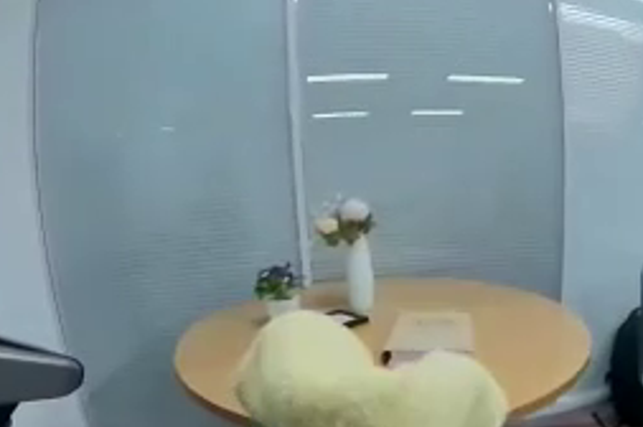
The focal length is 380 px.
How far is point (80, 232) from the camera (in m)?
1.272
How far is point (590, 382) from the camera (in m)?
1.752
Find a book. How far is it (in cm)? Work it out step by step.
Position in the image: (433, 336)
Edge pixels: (390, 336), (473, 336)
Apparent span = 473 - 390 = 83 px
Real span: about 15.6 cm
Depth = focal length * real span / apparent span = 380 * 15.6 / 83 = 71.4 cm
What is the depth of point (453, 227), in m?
1.501
